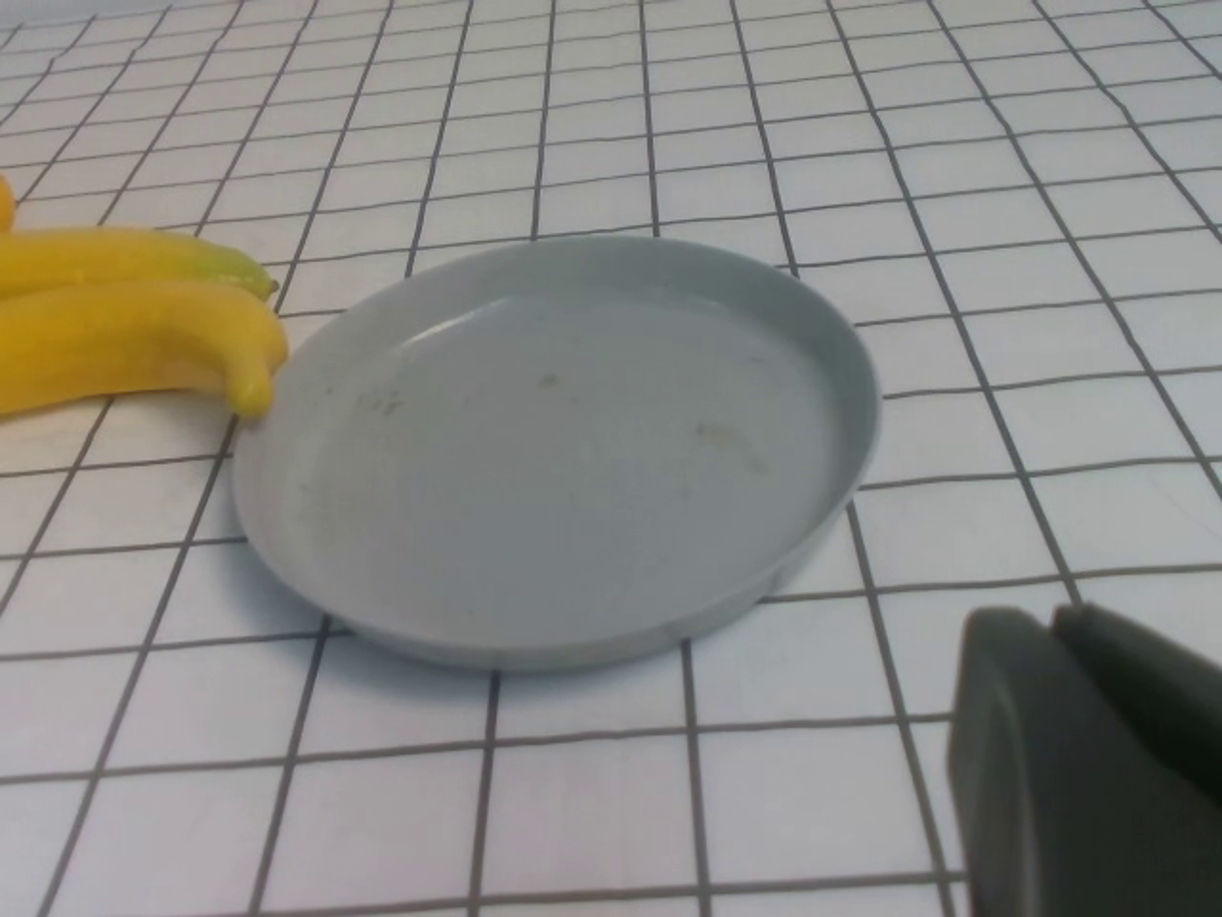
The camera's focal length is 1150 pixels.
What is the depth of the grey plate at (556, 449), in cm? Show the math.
Actual size ≈ 18.7 cm
Opposite edges: (233, 490), (878, 418)
Apparent size = sqrt((878 - 233)^2 + (490 - 418)^2) = 649 px
Distance = focal length * actual size / apparent size = 1150 * 18.7 / 649 = 33.1 cm
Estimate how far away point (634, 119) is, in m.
0.534
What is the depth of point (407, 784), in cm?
27.5
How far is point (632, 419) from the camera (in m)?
0.363
